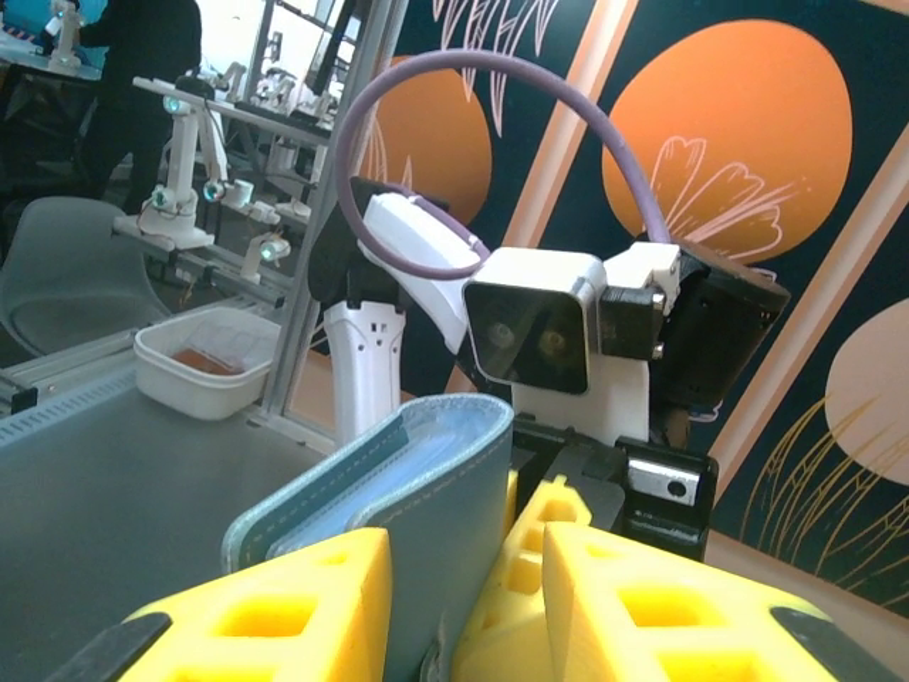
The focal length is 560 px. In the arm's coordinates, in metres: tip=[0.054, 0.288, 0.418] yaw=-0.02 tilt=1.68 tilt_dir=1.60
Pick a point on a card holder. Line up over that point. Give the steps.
Card holder: pixel (428, 483)
Going straight down, the gripper lands at: (412, 664)
Gap right in the image ~ -0.009 m (as if seen from straight overhead; perspective puts the point's pixel right of the landing spot)
Gap up in the image ~ 0.011 m
Image right, in the arm's axes = (cos(yaw), sin(yaw)) = (cos(-0.02), sin(-0.02)) = (1.000, -0.020)
Image up, in the arm's axes = (-sin(yaw), cos(yaw)) = (0.020, 1.000)
Move = gap right * image right + gap up * image up = -0.009 * (1.000, -0.020) + 0.011 * (0.020, 1.000) = (-0.009, 0.011) m
Target = tip + move = (0.054, 0.288) + (-0.009, 0.011) = (0.045, 0.299) m
Distance to move = sqrt((-0.009)**2 + 0.011**2) = 0.014 m
Lined up before the move (within 0.02 m)? 0.014 < 0.02, so yes
